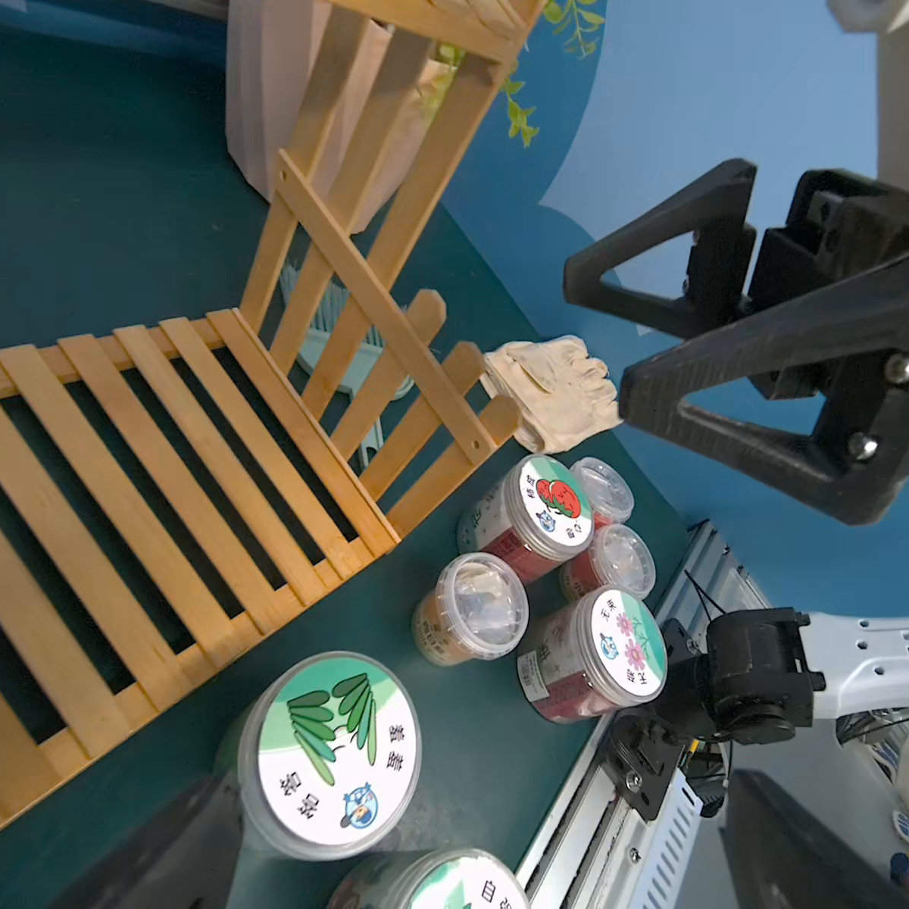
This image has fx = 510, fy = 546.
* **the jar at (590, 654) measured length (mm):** 115
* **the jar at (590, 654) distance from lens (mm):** 360
